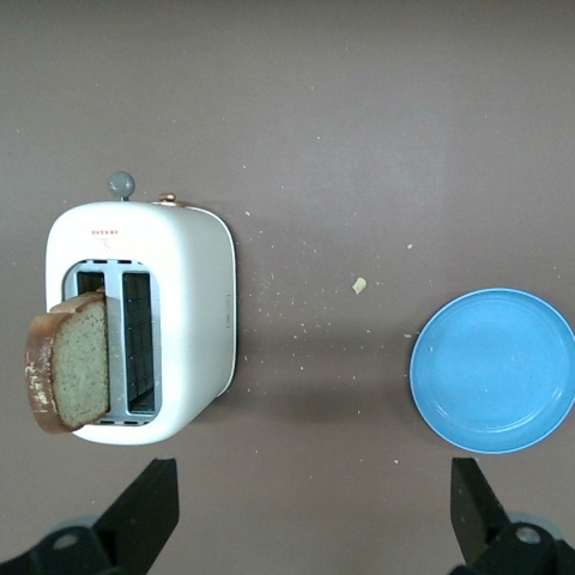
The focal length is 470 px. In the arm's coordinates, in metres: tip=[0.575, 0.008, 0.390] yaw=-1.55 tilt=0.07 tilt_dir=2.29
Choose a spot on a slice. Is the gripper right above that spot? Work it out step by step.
Slice: at (66, 350)
Where the gripper would land: (355, 299)
Gap right in the image ≈ -0.216 m
Gap up in the image ≈ -0.004 m
Image right, in the arm's axes = (cos(yaw), sin(yaw)) = (cos(-1.55), sin(-1.55)) = (0.021, -1.000)
Image up, in the arm's axes = (-sin(yaw), cos(yaw)) = (1.000, 0.021)
Move = gap right × image right + gap up × image up = -0.216 × (0.021, -1.000) + (-0.004) × (1.000, 0.021) = (-0.009, 0.216) m
Target = tip + move = (0.575, 0.008) + (-0.009, 0.216) = (0.566, 0.224) m
Distance to move = √((-0.009)² + 0.216²) = 0.216 m
Lined up (within 0.02 m)? 0.216 ≥ 0.02, so no
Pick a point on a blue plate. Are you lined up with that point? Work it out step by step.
Blue plate: at (497, 356)
Where the gripper would land: (355, 299)
Gap right in the image ≈ 0.169 m
Gap up in the image ≈ -0.071 m
Image right, in the arm's axes = (cos(yaw), sin(yaw)) = (cos(-1.55), sin(-1.55)) = (0.021, -1.000)
Image up, in the arm's axes = (-sin(yaw), cos(yaw)) = (1.000, 0.021)
Move = gap right × image right + gap up × image up = 0.169 × (0.021, -1.000) + (-0.071) × (1.000, 0.021) = (-0.067, -0.170) m
Target = tip + move = (0.575, 0.008) + (-0.067, -0.170) = (0.508, -0.162) m
Distance to move = √((-0.067)² + (-0.170)²) = 0.183 m
Lined up (within 0.02 m)? 0.183 ≥ 0.02, so no
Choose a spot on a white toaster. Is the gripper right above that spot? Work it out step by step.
White toaster: at (162, 256)
Where the gripper would land: (355, 299)
Gap right in the image ≈ -0.159 m
Gap up in the image ≈ 0.064 m
Image right, in the arm's axes = (cos(yaw), sin(yaw)) = (cos(-1.55), sin(-1.55)) = (0.021, -1.000)
Image up, in the arm's axes = (-sin(yaw), cos(yaw)) = (1.000, 0.021)
Move = gap right × image right + gap up × image up = -0.159 × (0.021, -1.000) + 0.064 × (1.000, 0.021) = (0.061, 0.160) m
Target = tip + move = (0.575, 0.008) + (0.061, 0.160) = (0.636, 0.168) m
Distance to move = √(0.061² + 0.160²) = 0.171 m
Lined up (within 0.02 m)? 0.171 ≥ 0.02, so no
